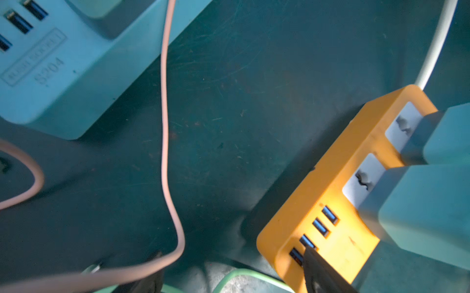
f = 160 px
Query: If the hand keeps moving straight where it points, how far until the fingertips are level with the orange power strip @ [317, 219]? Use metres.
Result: 0.011 m
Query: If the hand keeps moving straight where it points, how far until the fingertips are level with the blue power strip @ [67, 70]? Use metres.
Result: 0.028 m
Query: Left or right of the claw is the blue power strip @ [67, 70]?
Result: left
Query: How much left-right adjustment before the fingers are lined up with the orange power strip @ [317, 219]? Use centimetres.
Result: right by 5.1 cm
